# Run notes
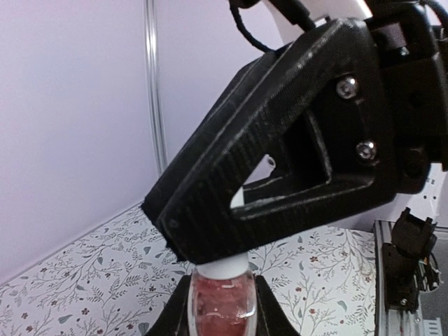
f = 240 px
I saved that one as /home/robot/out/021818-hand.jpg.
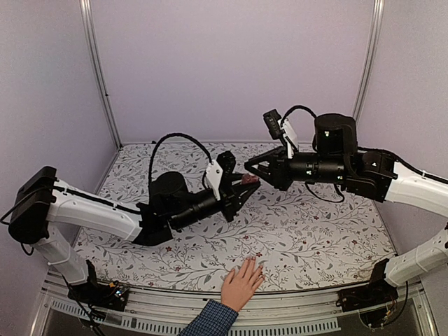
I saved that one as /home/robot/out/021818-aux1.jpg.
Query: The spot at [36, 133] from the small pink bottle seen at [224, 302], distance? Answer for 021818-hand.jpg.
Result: 60.6 cm
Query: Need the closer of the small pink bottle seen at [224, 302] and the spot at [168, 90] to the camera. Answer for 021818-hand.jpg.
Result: the small pink bottle seen at [224, 302]
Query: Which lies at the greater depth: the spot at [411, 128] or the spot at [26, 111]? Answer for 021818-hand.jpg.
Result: the spot at [26, 111]
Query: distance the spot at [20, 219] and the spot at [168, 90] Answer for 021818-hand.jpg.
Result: 59.9 cm
